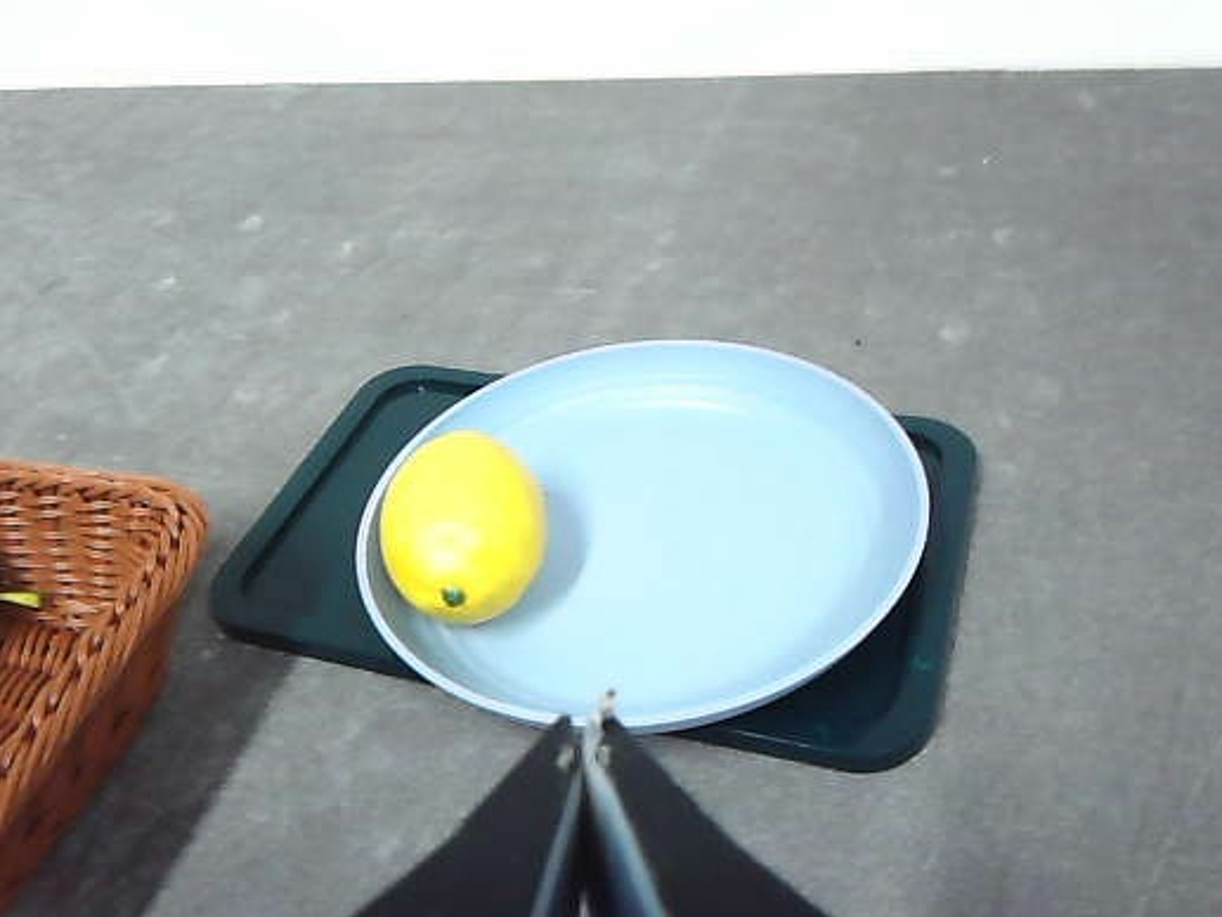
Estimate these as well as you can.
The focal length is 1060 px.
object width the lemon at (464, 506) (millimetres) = 61
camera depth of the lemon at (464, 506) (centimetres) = 34.4
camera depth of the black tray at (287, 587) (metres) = 0.409
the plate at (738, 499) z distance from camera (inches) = 15.5
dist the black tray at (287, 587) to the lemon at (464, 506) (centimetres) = 10.3
